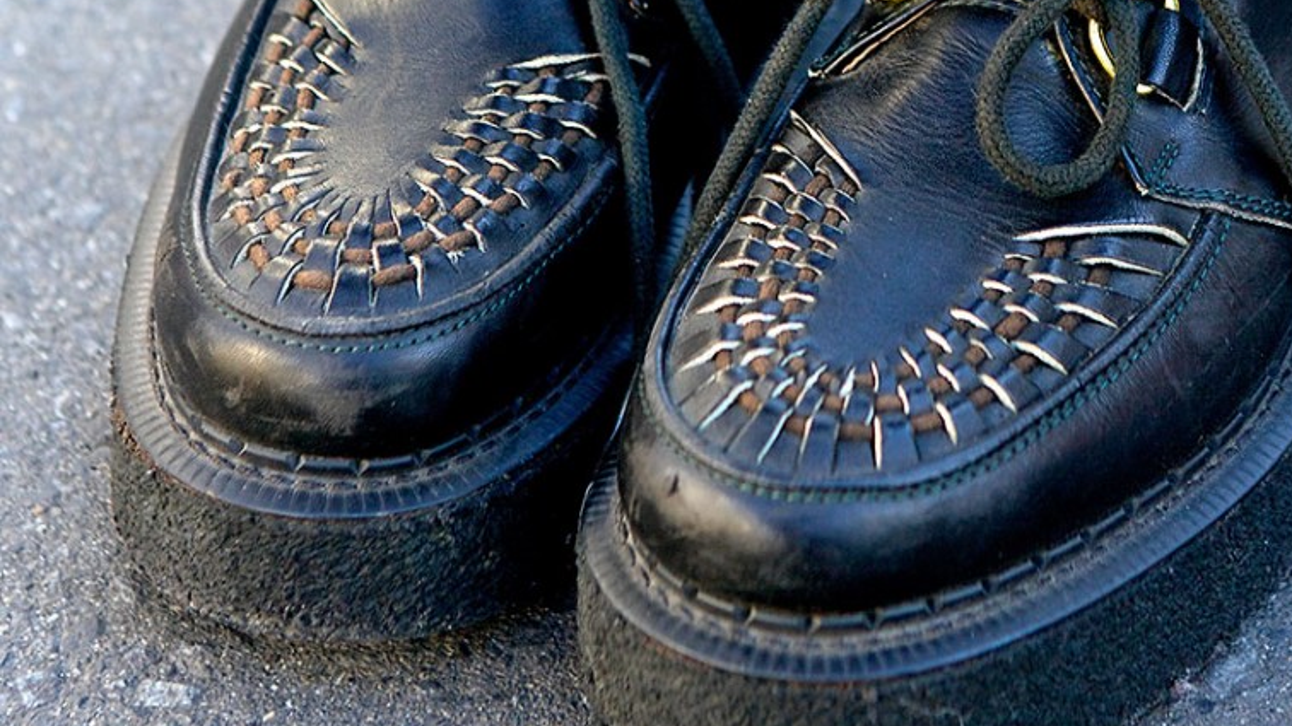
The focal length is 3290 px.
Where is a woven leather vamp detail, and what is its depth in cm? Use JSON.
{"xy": [904, 380], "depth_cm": 54.3}
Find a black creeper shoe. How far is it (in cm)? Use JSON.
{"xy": [1038, 274], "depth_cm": 55.6}
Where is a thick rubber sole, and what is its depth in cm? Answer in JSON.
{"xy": [1067, 597], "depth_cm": 54.4}
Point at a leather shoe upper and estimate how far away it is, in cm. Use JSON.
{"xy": [993, 291], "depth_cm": 55.3}
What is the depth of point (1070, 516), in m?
0.546
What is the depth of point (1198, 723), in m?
0.572
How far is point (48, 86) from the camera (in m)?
0.716
